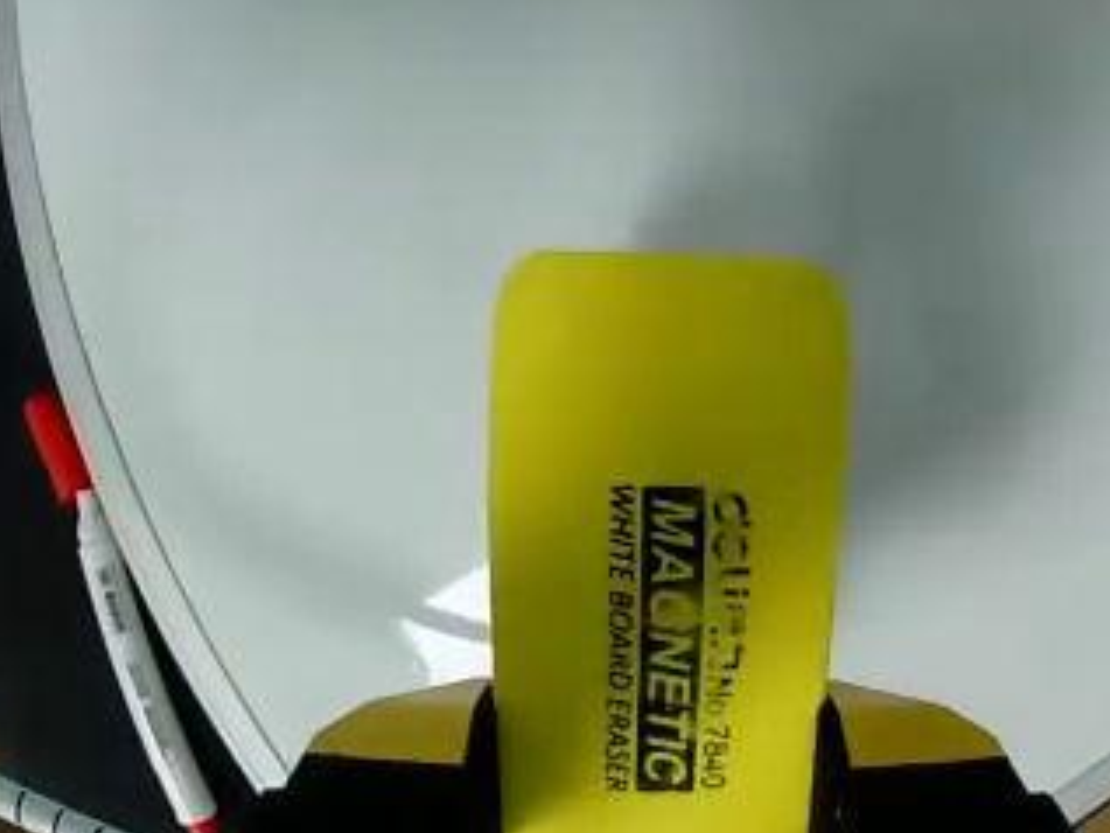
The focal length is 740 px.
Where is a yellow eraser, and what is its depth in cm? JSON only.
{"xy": [663, 390], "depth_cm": 9.3}
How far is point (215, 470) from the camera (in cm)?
18.2
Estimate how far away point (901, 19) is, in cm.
17.6
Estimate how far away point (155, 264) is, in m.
0.184
